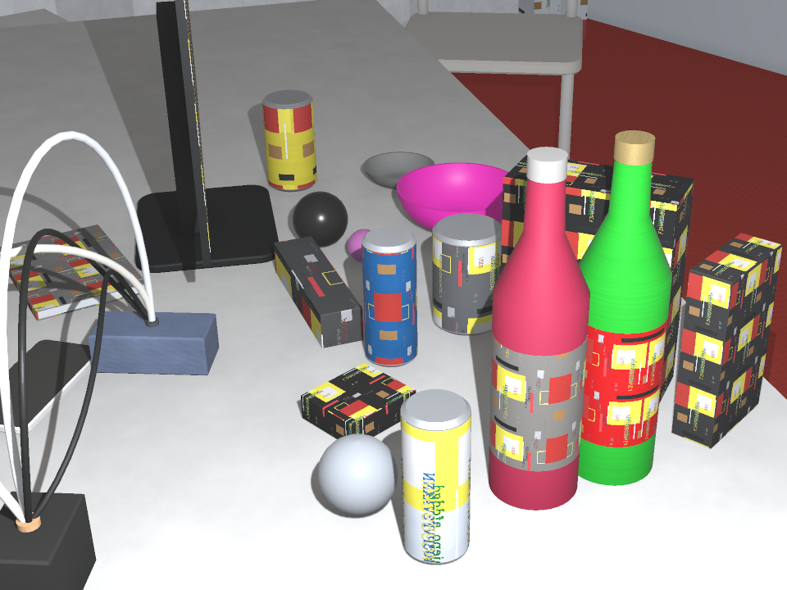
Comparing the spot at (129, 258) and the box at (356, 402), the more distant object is the spot at (129, 258).
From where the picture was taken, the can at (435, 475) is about 88.6 centimetres away.
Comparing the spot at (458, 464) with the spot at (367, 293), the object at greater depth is the spot at (367, 293).
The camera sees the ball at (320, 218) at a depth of 139.2 centimetres.
